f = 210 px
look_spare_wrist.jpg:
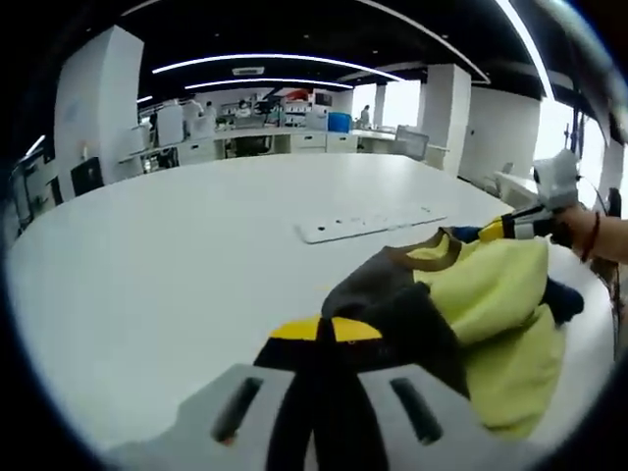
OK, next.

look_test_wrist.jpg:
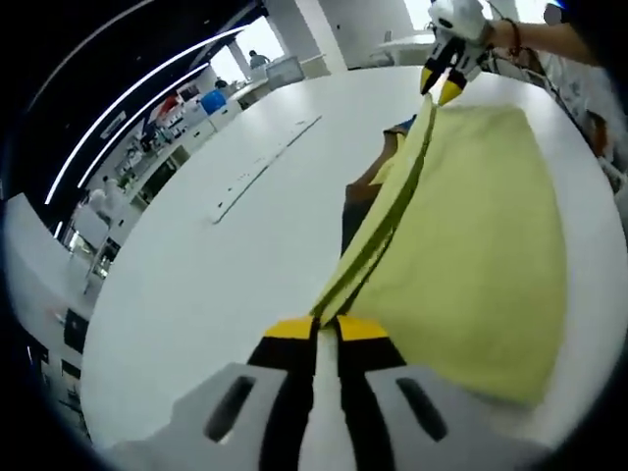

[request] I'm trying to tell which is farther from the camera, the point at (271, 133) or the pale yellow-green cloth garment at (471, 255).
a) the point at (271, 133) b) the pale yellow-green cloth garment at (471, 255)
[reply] a
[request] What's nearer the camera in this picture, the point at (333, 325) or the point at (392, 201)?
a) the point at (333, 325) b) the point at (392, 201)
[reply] a
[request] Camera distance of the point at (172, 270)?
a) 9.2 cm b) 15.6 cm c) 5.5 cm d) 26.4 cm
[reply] d
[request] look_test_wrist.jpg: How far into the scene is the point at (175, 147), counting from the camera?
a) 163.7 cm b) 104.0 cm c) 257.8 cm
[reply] a
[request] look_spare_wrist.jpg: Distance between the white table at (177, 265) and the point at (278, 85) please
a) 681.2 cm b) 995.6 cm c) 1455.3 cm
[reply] a
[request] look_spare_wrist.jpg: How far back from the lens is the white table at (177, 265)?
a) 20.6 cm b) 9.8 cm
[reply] a
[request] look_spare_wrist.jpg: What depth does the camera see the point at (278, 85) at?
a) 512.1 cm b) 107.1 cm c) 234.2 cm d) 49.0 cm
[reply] a
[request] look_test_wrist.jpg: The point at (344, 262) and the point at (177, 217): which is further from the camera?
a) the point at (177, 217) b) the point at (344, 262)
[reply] a
